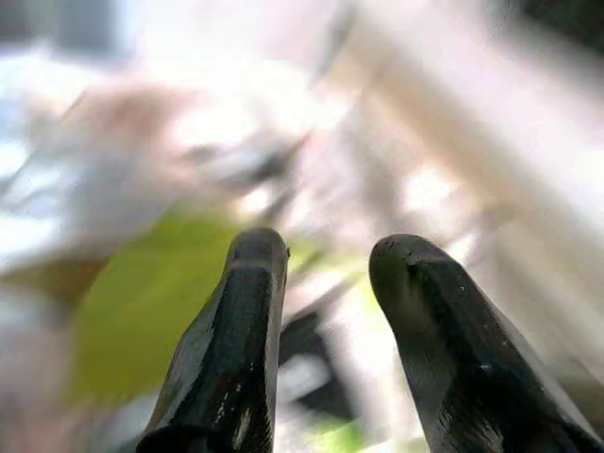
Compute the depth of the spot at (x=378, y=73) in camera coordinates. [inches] 13.3 in
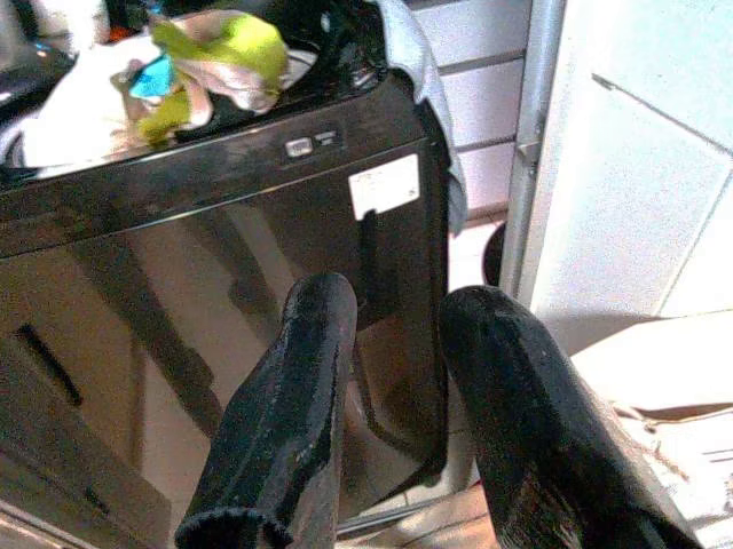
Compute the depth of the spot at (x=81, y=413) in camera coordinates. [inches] 19.0 in
